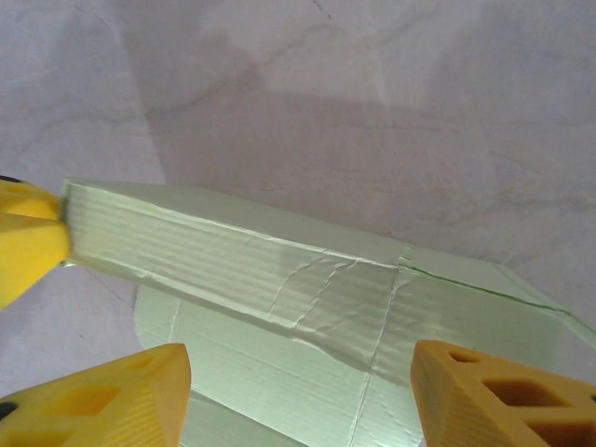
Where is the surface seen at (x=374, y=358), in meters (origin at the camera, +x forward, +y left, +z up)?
(0.116, -0.026, -0.043)

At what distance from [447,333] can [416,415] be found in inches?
5.15

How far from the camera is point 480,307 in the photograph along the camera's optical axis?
105 mm

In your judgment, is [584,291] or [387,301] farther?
[584,291]

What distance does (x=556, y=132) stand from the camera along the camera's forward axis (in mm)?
180

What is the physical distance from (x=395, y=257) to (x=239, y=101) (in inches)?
6.59

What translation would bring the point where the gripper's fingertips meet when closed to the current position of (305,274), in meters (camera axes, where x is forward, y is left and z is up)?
(0.030, -0.003, 0.018)

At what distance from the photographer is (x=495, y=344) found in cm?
10.5

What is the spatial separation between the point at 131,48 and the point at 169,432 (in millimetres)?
271

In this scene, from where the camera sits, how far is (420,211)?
0.204 metres

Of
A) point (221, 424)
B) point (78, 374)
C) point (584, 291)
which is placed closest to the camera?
point (78, 374)

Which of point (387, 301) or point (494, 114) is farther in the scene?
point (494, 114)

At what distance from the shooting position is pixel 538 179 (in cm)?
18.4

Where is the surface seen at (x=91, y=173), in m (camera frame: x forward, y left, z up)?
(0.284, 0.158, 0.040)

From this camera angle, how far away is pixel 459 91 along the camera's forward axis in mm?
194

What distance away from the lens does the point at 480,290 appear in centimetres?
10.5

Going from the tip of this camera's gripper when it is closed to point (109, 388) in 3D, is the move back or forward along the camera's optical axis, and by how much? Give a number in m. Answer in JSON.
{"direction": "back", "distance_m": 0.022}

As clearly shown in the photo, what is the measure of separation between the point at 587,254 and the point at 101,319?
0.322 meters

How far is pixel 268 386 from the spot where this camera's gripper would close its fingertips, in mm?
166

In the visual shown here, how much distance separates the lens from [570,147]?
179mm

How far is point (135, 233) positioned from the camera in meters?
0.149

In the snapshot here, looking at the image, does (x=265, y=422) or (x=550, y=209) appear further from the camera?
(x=265, y=422)

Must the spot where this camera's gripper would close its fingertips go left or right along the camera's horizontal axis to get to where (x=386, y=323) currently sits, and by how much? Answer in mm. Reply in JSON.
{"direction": "right", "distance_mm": 28}

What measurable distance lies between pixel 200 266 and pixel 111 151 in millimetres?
187

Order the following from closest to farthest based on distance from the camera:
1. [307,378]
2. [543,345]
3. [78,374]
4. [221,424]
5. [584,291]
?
[78,374] → [543,345] → [584,291] → [307,378] → [221,424]

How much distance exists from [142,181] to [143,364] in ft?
0.702

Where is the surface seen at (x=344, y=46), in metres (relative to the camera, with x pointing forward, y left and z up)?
(0.214, -0.030, 0.105)
